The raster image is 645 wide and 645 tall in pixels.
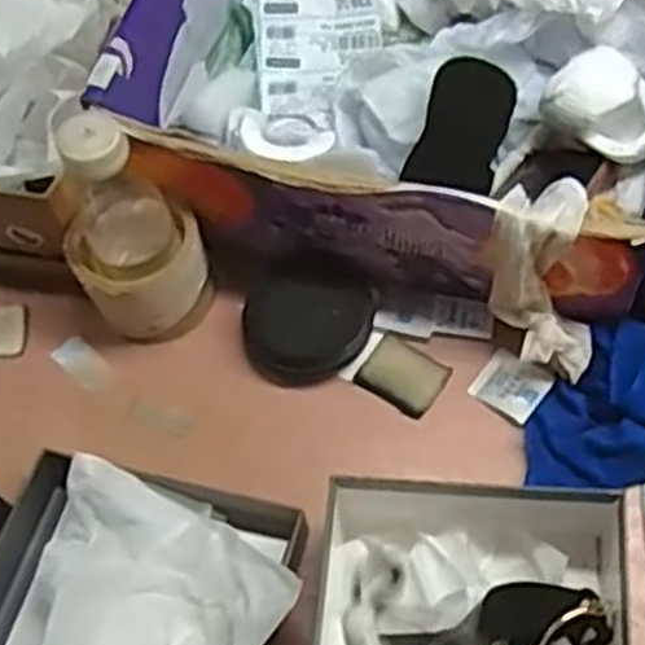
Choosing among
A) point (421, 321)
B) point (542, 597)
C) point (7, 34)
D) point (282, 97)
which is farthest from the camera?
point (282, 97)

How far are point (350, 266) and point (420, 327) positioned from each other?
6.9cm

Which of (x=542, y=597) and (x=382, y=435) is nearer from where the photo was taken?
(x=542, y=597)

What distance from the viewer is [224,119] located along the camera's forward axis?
2.578 feet

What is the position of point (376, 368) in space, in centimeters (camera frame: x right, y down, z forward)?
(3.9, 3.3, 72.1)

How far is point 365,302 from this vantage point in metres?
0.720

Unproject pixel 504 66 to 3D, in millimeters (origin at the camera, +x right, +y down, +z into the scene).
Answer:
(138, -194, 743)

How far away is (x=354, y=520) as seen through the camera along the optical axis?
2.099ft

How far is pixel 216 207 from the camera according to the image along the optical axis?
76.0 centimetres

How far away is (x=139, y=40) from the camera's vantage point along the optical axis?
0.722 m

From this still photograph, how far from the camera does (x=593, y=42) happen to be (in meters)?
0.734

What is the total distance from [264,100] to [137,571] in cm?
38.6

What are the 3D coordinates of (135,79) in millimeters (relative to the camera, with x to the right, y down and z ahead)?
(-130, -170, 714)

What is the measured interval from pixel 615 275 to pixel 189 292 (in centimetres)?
30.1

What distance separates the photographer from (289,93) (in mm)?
816

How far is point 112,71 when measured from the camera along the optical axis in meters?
0.688

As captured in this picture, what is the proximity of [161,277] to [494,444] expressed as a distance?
260 millimetres

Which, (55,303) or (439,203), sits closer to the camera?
(439,203)

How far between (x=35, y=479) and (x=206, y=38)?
36.7 centimetres

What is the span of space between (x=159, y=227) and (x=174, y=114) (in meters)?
0.105

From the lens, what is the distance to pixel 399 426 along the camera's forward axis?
0.701m

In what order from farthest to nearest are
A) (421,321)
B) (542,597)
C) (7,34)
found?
1. (421,321)
2. (7,34)
3. (542,597)

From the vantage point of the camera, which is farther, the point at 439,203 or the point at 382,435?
the point at 382,435
